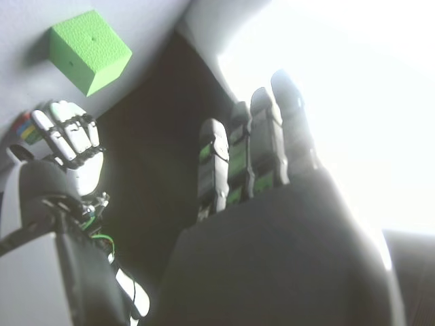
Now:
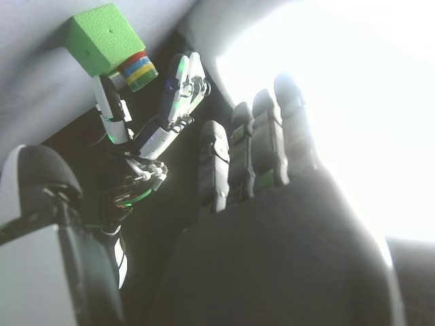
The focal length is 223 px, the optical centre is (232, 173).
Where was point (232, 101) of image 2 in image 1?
[237, 100]
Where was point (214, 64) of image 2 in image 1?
[215, 63]
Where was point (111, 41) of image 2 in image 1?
[94, 49]
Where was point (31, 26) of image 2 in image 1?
[5, 41]
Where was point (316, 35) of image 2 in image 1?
[322, 24]
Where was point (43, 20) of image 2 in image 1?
[18, 34]
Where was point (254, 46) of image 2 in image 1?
[256, 41]
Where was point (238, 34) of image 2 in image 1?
[238, 30]
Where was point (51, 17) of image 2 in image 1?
[26, 30]
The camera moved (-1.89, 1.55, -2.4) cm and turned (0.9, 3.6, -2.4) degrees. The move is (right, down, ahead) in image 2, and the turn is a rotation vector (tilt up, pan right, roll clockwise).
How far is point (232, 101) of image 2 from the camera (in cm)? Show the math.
Match in image 1: (237, 100)
Lens distortion: small
Without the rotation = (237, 100) rotated by (-0.9, -3.6, 2.4) degrees = (226, 104)
Disparity in x = 226 - 232 = -6 px, too small to triangulate
Estimated depth: about 70.6 cm
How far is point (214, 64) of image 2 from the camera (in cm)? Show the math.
Match in image 1: (215, 63)
Lens distortion: small
Without the rotation = (215, 63) rotated by (-0.9, -3.6, 2.4) degrees = (206, 66)
Disparity in x = 206 - 214 = -8 px, too small to triangulate
Estimated depth: about 62.1 cm
